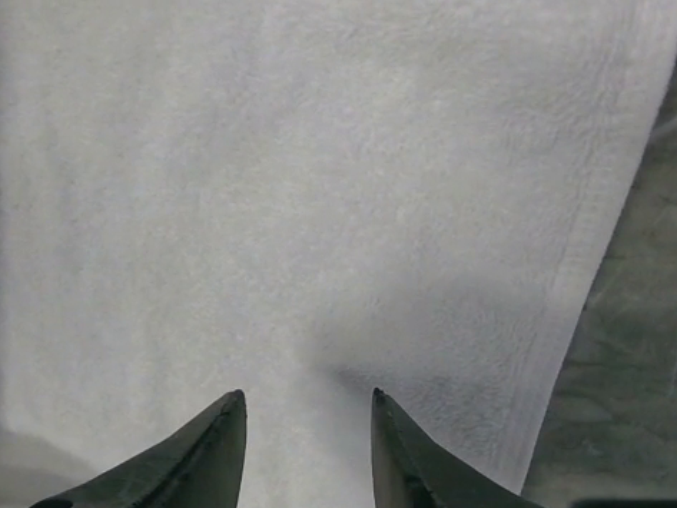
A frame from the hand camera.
Along the approach axis, how far is the white towel at [304, 203] ahead of the jaws, in m?
0.047
